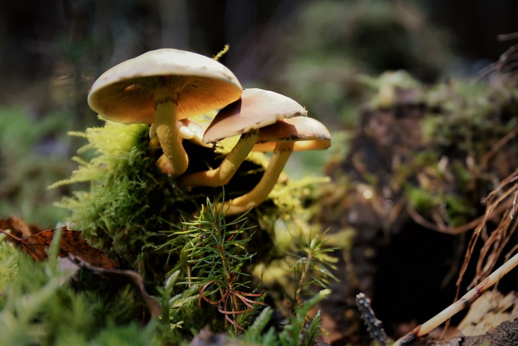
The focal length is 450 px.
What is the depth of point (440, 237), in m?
0.207
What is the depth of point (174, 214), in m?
0.147
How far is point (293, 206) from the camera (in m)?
0.168
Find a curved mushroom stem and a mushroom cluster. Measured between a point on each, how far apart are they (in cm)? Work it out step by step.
Curved mushroom stem: pixel (170, 132), depth: about 13.1 cm
Mushroom cluster: pixel (198, 94), depth: about 14.4 cm
Difference in the image plane: about 1.5 cm
Depth difference = 14.4 - 13.1 = 1.3 cm
Straight-line distance = sqrt(difference in the image plane^2 + depth difference^2) = sqrt(1.5^2 + 1.3^2) = 2.0 cm
